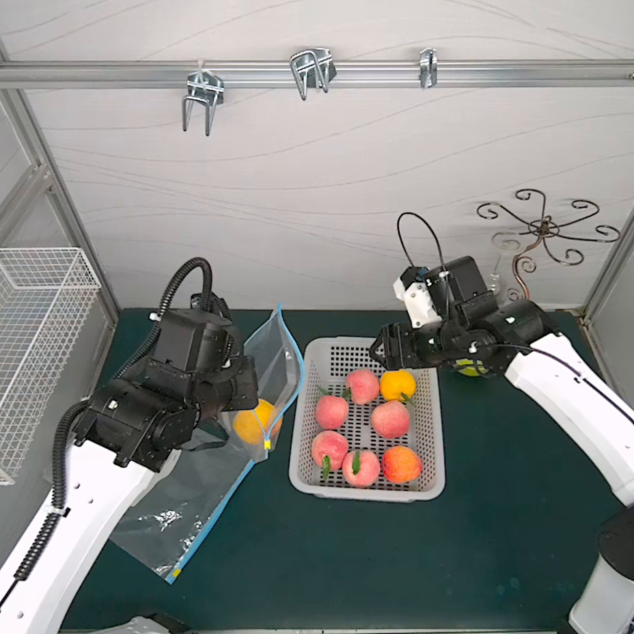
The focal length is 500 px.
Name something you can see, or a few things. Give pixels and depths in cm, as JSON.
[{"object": "orange red peach front", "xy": [401, 464], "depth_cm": 90.3}, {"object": "aluminium top rail", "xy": [632, 74], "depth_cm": 80.1}, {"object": "pink peach back", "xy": [363, 385], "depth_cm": 101.6}]
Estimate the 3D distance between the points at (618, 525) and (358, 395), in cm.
58.6
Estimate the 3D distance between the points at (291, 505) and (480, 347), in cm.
51.7
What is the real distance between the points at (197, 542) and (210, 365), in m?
0.49
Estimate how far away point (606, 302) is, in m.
1.22
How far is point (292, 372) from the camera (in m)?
0.79
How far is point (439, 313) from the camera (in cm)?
63.1
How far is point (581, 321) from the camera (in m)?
1.24
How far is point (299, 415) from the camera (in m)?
0.93
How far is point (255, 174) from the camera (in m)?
1.00
